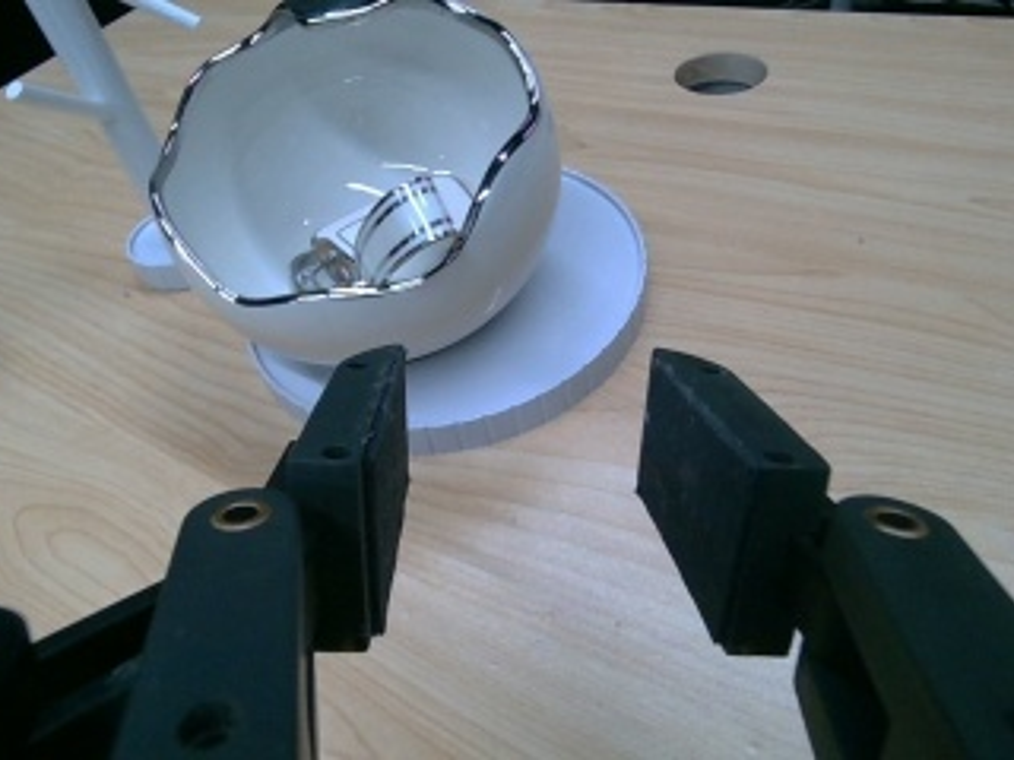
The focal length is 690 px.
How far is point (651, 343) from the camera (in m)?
0.260
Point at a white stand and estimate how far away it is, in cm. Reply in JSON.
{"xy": [106, 102], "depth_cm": 28.4}
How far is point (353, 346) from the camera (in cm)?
21.3
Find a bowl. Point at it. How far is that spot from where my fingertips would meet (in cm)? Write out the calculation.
Where the fingertips would meet: pixel (525, 419), depth ~ 11.2 cm
Bowl: pixel (356, 178), depth ~ 28.0 cm
Ahead = object depth - fingertip depth = 28.0 - 11.2 = 16.8 cm
Right of the fingertips ~ -5.5 cm
Down from the fingertips ~ -8.8 cm
Distance = sqrt(ahead**2 + right**2 + down**2) = sqrt(16.8**2 + (-5.5)**2 + (-8.8)**2) = 19.7 cm
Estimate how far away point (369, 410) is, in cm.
8.7
